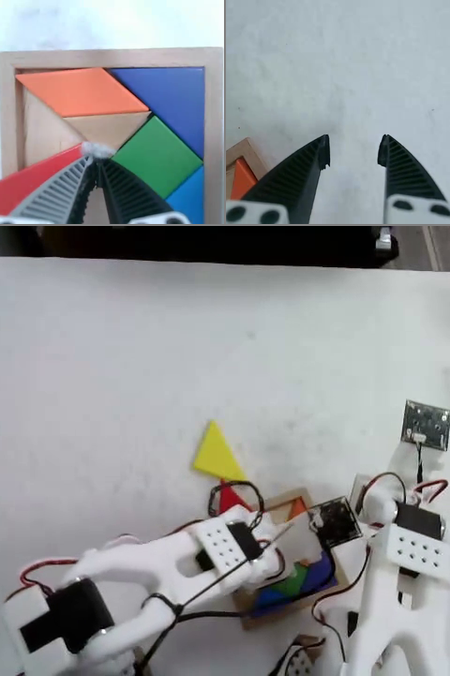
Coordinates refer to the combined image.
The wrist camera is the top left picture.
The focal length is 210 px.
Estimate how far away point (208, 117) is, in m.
0.109
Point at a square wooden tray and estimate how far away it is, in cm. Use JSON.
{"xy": [107, 57], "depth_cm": 11.1}
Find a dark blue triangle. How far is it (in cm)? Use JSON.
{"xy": [170, 98], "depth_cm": 10.9}
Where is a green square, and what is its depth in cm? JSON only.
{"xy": [156, 156], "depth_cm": 11.4}
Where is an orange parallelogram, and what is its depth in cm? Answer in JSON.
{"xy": [81, 90], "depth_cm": 11.3}
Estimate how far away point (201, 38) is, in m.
0.110
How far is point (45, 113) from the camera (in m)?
0.123
